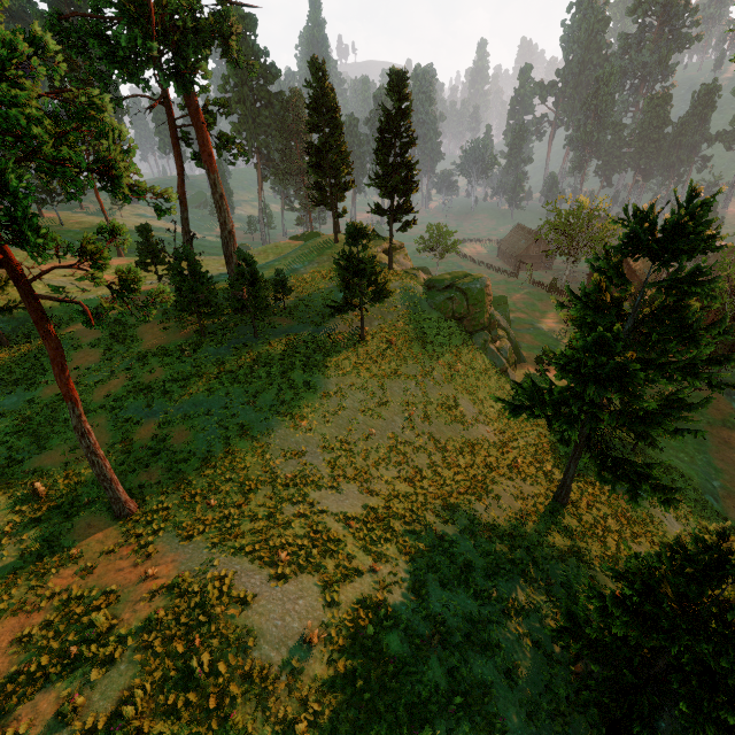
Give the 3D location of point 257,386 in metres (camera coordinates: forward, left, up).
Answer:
(22.61, 6.75, -1.17)

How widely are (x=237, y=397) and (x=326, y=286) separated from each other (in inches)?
665

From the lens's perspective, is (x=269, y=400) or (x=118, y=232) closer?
(x=118, y=232)

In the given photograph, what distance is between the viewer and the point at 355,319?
30750 mm

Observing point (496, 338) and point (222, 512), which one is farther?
point (496, 338)

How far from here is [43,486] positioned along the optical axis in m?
17.5

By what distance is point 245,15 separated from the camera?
2623 inches

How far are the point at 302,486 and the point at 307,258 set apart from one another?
2904 cm

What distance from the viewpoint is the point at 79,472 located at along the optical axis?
722 inches

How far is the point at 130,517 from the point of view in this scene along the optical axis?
53.7 feet

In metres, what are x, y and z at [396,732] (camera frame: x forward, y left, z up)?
(9.08, -0.72, -9.01)

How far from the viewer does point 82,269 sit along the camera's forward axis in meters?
12.7

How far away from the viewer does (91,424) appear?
813 inches

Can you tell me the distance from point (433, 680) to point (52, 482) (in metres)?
18.8

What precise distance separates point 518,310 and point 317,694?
59562mm

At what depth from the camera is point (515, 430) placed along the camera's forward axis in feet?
100

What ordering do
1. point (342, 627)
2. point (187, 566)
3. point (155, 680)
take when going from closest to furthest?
point (155, 680) → point (342, 627) → point (187, 566)

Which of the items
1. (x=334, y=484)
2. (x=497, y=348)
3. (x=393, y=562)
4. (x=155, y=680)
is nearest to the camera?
(x=155, y=680)

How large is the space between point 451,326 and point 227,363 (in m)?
19.2

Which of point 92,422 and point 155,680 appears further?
point 92,422

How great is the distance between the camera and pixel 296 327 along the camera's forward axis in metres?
28.9

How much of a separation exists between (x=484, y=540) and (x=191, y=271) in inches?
924

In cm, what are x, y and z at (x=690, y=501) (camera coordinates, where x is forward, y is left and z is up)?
(2758, -2426, -1004)
